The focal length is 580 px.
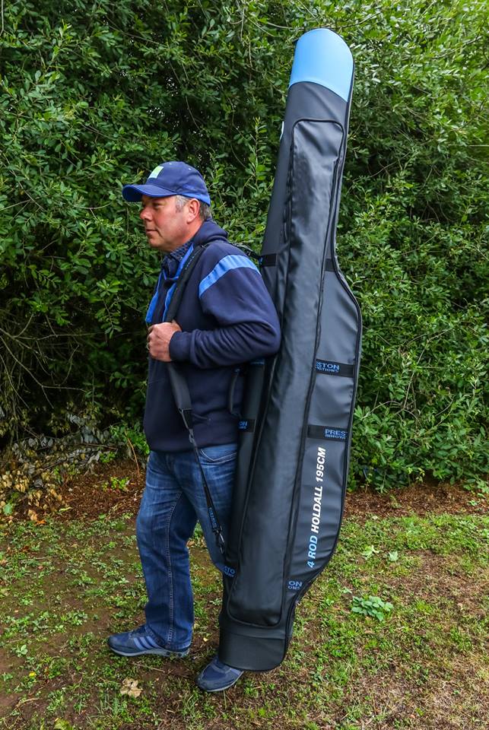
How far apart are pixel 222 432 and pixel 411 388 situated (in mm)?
3489

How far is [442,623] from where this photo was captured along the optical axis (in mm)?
3301

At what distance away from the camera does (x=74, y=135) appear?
12.1ft

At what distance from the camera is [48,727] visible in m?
2.47

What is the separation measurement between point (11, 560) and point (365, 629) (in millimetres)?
2416

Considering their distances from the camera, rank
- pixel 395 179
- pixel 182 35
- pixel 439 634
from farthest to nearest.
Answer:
pixel 395 179, pixel 182 35, pixel 439 634

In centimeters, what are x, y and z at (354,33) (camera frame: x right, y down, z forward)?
(86, -261, 458)

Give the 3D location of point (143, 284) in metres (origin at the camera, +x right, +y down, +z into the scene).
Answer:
(-0.77, -0.62, 4.43)

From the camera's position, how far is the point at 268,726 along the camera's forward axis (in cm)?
251

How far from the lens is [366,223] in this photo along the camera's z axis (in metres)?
5.02

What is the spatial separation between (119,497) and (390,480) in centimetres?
248

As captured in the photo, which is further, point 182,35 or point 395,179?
point 395,179

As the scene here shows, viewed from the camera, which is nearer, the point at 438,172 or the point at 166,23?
the point at 166,23

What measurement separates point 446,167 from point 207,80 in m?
2.60

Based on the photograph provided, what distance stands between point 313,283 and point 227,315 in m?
0.37

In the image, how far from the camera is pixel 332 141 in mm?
2330

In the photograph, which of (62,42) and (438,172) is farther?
(438,172)

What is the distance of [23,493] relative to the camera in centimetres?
492

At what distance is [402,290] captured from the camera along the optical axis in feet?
17.3

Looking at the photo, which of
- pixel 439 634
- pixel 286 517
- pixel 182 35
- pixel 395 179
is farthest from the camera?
pixel 395 179

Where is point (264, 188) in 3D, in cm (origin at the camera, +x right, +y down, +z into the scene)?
(15, -135, 445)

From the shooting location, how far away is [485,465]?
5.74 meters

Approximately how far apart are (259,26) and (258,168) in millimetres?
979
